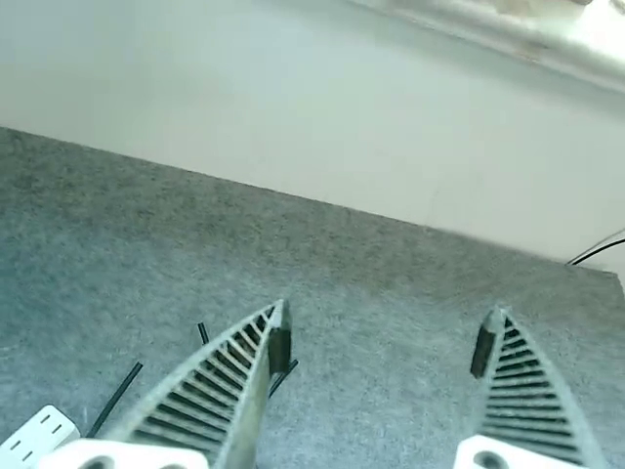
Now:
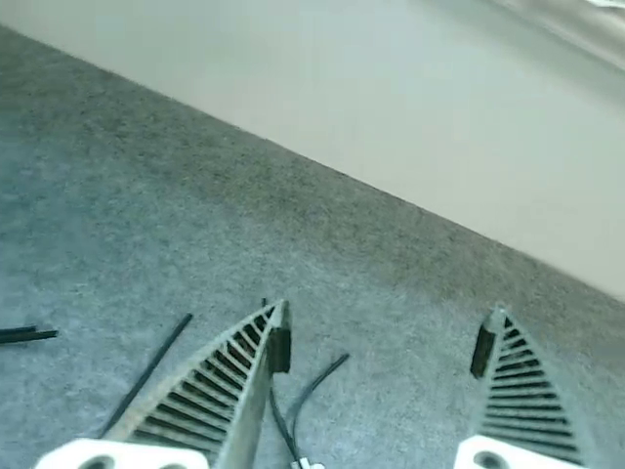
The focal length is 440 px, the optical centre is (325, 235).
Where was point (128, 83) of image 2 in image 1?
[37, 140]
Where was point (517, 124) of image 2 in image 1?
[410, 114]
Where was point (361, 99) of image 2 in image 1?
[264, 115]
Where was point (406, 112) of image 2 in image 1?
[309, 121]
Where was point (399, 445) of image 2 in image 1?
[359, 438]
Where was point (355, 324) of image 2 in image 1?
[300, 331]
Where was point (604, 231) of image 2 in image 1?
[516, 197]
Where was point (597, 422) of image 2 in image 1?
hidden
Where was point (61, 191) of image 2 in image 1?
out of view
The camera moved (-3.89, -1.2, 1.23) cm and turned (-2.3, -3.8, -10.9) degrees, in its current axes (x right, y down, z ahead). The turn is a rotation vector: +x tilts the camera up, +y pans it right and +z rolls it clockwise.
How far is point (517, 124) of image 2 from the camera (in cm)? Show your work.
In image 1: (410, 114)
Lens distortion: small
Without the rotation = (410, 114) rotated by (2.3, 3.8, 10.9) degrees = (466, 114)
Parallax in x = 466 − 517 = -51 px
Pixels from centre = 466 − 325 = 141 px
Depth = (focal length × move right − pixels from centre × move ahead) ÷ parallax = (440 × (-3.89) − 141 × 1.23) ÷ (-51) = (-1711.6 − 173.43) ÷ (-51) = -1885.03 ÷ (-51) = 37.0 cm
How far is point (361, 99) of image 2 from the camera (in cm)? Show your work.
In image 1: (264, 115)
Lens distortion: small
Without the rotation = (264, 115) rotated by (2.3, 3.8, 10.9) degrees = (318, 90)
Parallax in x = 318 − 361 = -43 px
Pixels from centre = 318 − 325 = -7 px
Depth = (focal length × move right − pixels from centre × move ahead) ÷ parallax = (440 × (-3.89) − (-7) × 1.23) ÷ (-43) = (-1711.6 − (-8.61)) ÷ (-43) = -1702.99 ÷ (-43) = 39.6 cm
